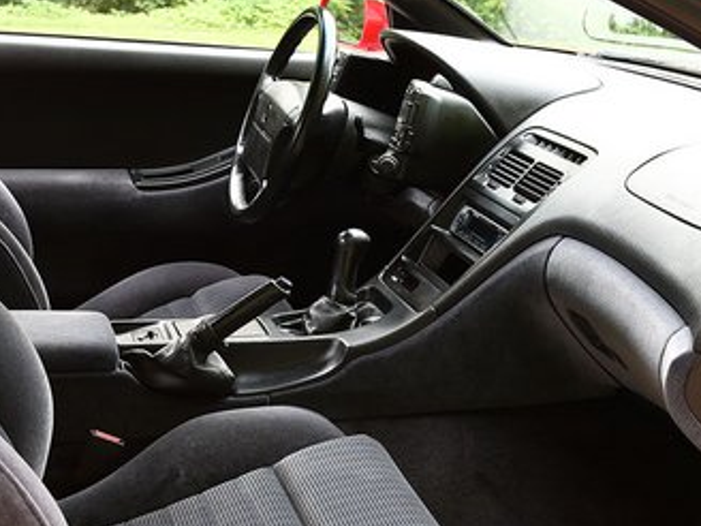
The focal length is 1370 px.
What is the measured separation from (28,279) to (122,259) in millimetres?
1101

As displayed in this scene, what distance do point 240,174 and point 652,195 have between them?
1.31m

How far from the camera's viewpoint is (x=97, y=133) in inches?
161

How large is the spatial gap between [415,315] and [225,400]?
447 millimetres

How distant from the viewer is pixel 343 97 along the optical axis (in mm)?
3473

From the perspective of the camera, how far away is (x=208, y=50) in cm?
416

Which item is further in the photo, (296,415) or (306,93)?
(306,93)

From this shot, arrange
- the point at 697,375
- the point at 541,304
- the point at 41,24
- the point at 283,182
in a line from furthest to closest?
the point at 41,24 > the point at 283,182 > the point at 541,304 > the point at 697,375

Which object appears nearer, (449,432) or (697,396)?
(697,396)

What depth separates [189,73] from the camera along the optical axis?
4116 mm

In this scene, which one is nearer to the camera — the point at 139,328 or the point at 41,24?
the point at 139,328

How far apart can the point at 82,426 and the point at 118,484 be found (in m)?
0.41

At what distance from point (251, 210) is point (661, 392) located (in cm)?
131

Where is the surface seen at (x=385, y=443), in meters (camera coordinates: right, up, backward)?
(0.07, -0.37, -2.78)

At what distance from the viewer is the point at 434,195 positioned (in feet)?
10.7

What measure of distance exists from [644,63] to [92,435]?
5.06 ft

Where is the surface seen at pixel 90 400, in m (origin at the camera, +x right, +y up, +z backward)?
(-0.48, -0.26, -2.53)

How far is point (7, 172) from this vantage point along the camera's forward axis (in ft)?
13.0

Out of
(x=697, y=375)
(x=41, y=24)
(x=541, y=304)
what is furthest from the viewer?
(x=41, y=24)

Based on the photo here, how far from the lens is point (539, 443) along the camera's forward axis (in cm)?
279

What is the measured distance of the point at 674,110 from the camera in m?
2.69

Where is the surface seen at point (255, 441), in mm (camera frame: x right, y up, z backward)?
(-155, -290, -2223)

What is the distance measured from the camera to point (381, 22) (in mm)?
3622
